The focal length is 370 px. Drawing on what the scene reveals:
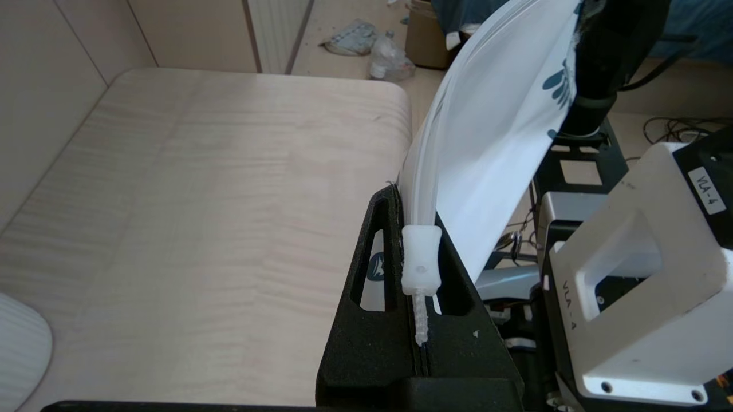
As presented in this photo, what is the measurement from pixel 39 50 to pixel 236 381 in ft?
1.16

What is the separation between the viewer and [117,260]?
0.31 metres

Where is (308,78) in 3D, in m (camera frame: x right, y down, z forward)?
(-0.070, -0.164, 0.455)

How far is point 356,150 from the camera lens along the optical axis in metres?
0.39

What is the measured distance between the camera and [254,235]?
32.7 cm

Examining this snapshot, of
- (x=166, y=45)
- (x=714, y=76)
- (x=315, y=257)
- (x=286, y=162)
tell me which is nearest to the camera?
(x=315, y=257)

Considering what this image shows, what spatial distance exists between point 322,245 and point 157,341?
14.2 cm

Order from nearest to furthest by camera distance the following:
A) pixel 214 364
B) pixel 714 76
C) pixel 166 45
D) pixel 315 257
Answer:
pixel 214 364, pixel 315 257, pixel 166 45, pixel 714 76

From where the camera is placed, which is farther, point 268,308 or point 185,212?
point 185,212

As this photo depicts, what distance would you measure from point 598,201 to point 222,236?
0.52 metres

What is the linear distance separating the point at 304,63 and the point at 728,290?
71.17 inches

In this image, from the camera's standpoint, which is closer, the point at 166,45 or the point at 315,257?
the point at 315,257

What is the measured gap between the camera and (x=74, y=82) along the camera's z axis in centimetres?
38.3

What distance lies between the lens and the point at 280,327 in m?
0.28

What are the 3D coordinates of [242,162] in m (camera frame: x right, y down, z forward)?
(-0.124, -0.049, 0.374)

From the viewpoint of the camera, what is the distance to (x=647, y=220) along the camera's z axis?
12.90 inches

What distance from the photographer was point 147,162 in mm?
369

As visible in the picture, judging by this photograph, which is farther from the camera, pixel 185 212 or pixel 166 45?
pixel 166 45

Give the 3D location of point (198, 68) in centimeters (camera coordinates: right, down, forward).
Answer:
(-20.7, -17.7, 45.8)

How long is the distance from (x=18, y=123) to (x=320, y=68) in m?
1.57

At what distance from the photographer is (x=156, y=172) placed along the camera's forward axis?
36.2 centimetres

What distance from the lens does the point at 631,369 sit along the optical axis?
1.269 ft

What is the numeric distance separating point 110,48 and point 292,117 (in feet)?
0.72
